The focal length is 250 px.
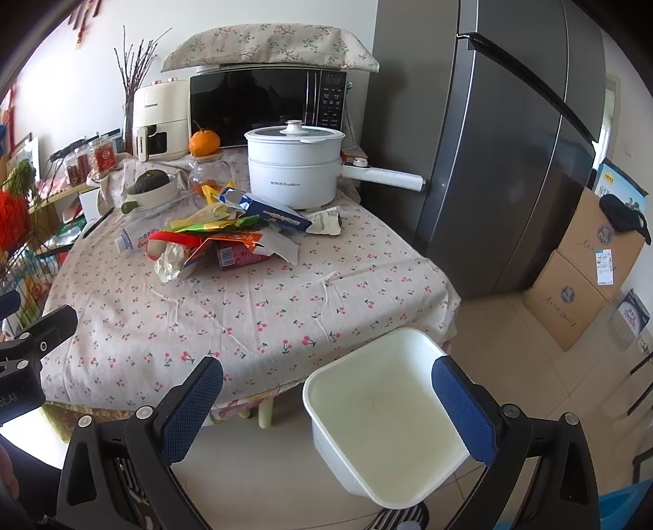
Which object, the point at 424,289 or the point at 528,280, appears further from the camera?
the point at 528,280

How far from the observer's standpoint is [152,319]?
0.291 m

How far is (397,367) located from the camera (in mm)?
426

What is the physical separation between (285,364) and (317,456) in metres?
0.294

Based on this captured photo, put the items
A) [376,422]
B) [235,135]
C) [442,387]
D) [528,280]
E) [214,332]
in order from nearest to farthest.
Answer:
[442,387], [214,332], [376,422], [235,135], [528,280]

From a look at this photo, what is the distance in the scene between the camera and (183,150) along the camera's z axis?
0.650 metres

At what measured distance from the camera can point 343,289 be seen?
0.373 m

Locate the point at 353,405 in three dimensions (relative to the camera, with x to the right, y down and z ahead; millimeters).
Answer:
(48, 228, 444)

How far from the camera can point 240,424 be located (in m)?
0.474

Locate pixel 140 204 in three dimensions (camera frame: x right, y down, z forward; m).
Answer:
(-0.464, -0.203, 0.468)

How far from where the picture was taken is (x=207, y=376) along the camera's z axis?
0.306 ft

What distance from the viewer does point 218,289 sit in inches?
13.95

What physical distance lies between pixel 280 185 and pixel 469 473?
2.594ft

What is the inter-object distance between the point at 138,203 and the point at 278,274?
1.446 feet

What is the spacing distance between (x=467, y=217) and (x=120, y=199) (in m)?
1.032

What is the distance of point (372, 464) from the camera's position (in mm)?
395

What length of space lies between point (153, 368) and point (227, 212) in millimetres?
291

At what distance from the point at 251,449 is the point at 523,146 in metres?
0.979

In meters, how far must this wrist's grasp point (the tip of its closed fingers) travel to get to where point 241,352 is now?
0.184

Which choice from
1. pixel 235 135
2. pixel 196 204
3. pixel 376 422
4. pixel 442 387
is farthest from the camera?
pixel 235 135

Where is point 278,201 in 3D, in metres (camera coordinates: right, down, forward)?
(-0.109, -0.188, 0.521)

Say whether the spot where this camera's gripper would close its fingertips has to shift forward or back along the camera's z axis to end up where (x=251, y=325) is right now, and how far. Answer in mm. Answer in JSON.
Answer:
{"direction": "forward", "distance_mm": 181}

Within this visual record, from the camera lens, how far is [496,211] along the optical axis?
559 mm

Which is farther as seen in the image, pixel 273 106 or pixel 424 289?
pixel 273 106

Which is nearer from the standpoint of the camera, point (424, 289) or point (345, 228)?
point (424, 289)

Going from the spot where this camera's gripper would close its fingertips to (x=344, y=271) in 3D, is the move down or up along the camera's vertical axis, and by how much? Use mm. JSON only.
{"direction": "up", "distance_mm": 61}

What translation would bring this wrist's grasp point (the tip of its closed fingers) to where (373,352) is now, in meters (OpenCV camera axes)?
(0.068, 0.064, 0.239)
